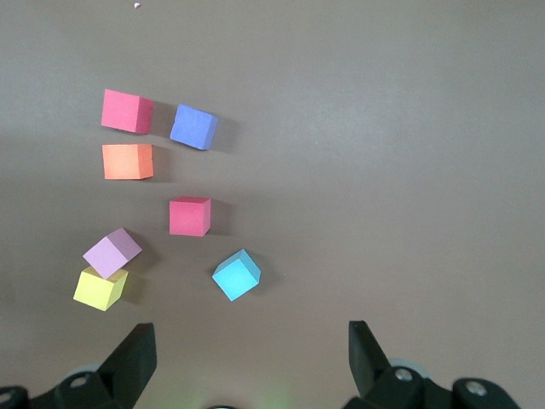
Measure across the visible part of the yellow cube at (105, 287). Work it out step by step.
Real span ≈ 7.7 cm
Opposite edges: (79, 279), (121, 292)
Span in the image = √((121 - 79)² + (292 - 279)²) = 44 px
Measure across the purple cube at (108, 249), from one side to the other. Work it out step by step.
Real span ≈ 5.8 cm
Opposite edges: (101, 240), (123, 265)
Span in the image = √((123 - 101)² + (265 - 240)²) = 33 px
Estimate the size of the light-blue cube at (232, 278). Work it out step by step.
Real span ≈ 7.4 cm
Opposite edges: (221, 287), (253, 262)
Span in the image = √((253 - 221)² + (287 - 262)²) = 41 px
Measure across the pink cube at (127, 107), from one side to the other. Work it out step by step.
Real span ≈ 5.7 cm
Opposite edges: (123, 129), (130, 95)
Span in the image = √((130 - 123)² + (129 - 95)²) = 35 px
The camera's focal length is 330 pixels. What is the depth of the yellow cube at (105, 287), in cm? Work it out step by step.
Distance = focal length × real span / span in the image = 330 × 7.7 / 44 = 57.8 cm
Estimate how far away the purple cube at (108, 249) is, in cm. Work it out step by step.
Distance = focal length × real span / span in the image = 330 × 5.8 / 33 = 58.0 cm
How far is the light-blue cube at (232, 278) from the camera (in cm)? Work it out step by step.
Distance = focal length × real span / span in the image = 330 × 7.4 / 41 = 59.6 cm
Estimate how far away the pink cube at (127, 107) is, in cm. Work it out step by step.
Distance = focal length × real span / span in the image = 330 × 5.7 / 35 = 53.7 cm
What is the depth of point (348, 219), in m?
0.62
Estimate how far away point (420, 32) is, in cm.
55.8
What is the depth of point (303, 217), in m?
0.62
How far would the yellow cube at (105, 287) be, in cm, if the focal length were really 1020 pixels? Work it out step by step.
Distance = focal length × real span / span in the image = 1020 × 7.7 / 44 = 178.5 cm
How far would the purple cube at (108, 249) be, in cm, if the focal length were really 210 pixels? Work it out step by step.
Distance = focal length × real span / span in the image = 210 × 5.8 / 33 = 36.9 cm
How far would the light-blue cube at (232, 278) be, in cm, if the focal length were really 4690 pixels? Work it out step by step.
Distance = focal length × real span / span in the image = 4690 × 7.4 / 41 = 846.5 cm
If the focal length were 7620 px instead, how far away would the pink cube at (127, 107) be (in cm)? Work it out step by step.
Distance = focal length × real span / span in the image = 7620 × 5.7 / 35 = 1241.0 cm
